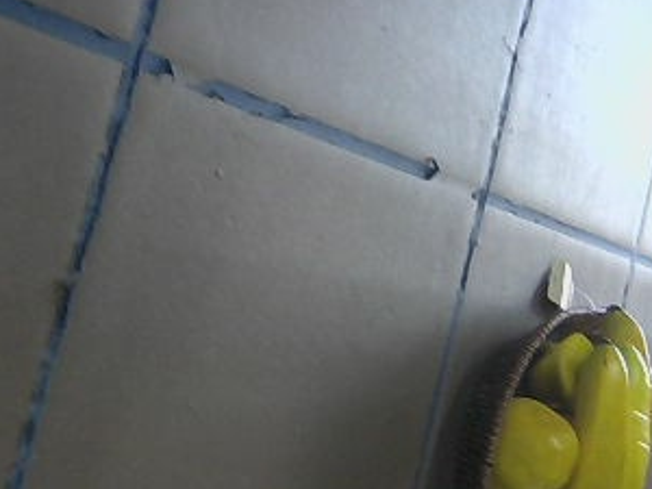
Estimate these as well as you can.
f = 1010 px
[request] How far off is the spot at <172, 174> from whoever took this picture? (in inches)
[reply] 19 in.
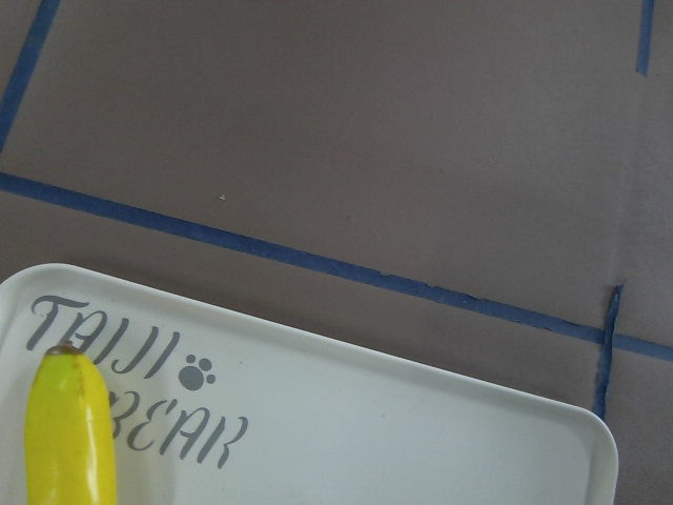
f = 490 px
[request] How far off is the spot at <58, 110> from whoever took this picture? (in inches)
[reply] 11 in.
